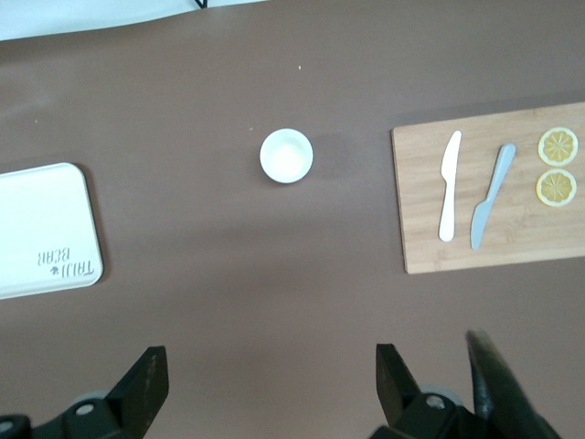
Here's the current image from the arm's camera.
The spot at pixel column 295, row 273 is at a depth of 60.7cm.
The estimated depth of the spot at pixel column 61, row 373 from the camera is 65.7cm.
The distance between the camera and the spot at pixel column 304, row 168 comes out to 53.0cm.
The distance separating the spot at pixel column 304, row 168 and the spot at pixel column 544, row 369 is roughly 52.2cm.
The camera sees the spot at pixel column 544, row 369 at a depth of 58.7cm.
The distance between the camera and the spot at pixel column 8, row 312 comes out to 65.4cm.
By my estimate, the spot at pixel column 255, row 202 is 60.2cm from the camera.
